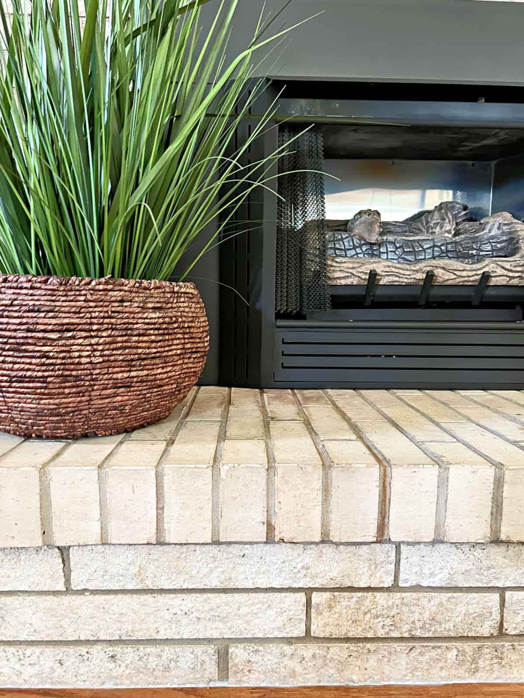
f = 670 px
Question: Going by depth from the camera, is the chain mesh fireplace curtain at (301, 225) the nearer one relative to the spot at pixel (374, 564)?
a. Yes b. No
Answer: b. No

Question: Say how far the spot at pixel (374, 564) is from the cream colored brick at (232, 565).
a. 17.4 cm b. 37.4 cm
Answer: a. 17.4 cm

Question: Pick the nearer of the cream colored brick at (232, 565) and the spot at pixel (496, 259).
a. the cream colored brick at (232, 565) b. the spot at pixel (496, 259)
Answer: a. the cream colored brick at (232, 565)

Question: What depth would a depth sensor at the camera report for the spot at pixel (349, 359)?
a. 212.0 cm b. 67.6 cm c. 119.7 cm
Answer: c. 119.7 cm

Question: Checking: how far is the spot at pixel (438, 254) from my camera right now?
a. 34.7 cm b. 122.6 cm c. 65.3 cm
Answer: b. 122.6 cm

